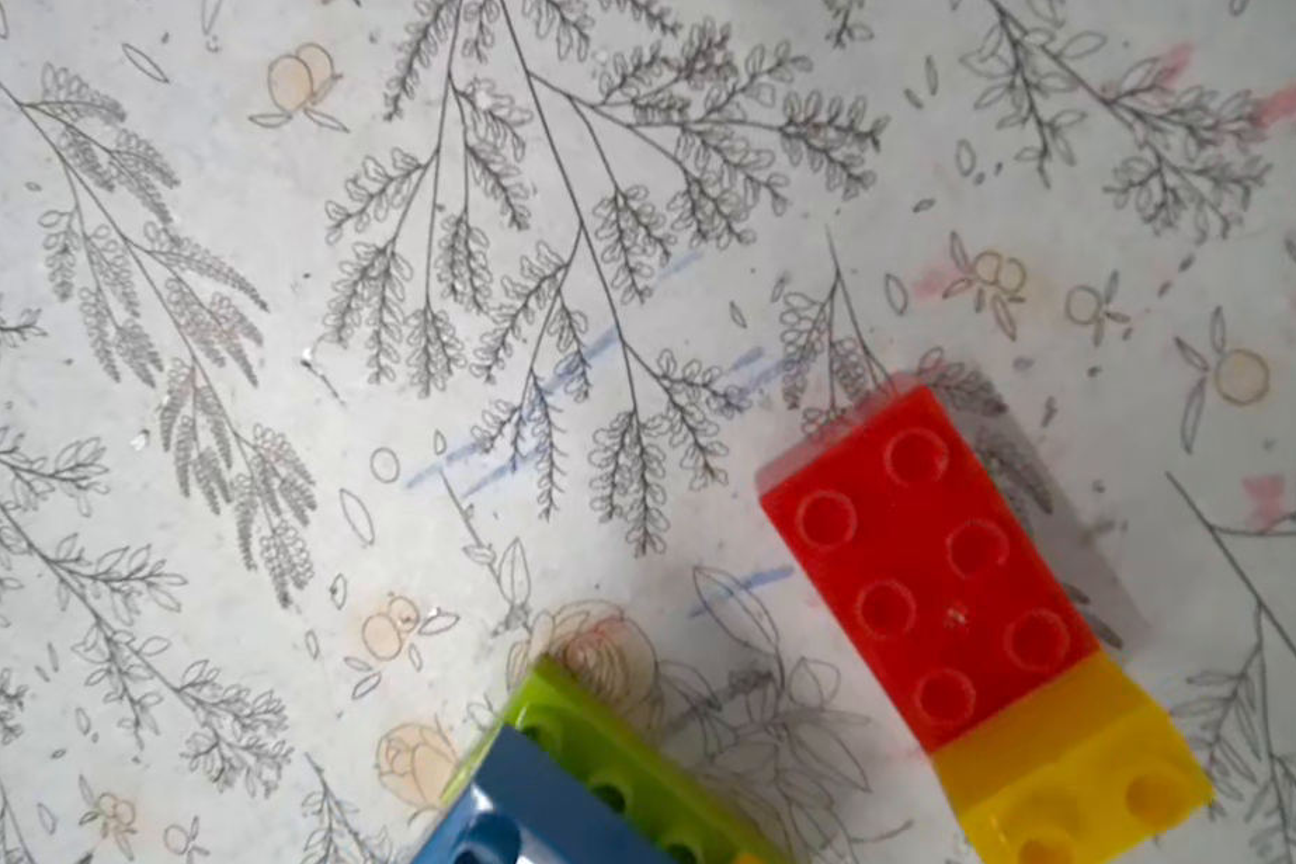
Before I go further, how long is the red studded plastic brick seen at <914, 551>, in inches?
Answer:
approximately 1.9 inches
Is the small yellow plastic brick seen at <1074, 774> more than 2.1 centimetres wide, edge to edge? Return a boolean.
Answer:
true
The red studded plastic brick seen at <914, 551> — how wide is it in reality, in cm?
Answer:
approximately 3.1 centimetres
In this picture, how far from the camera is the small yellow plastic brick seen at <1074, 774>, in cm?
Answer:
approximately 13.2 centimetres
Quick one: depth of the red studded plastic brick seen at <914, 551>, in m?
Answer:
approximately 0.150 metres
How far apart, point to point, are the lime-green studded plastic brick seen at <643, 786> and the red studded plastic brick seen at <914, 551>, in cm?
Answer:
approximately 6.3 centimetres
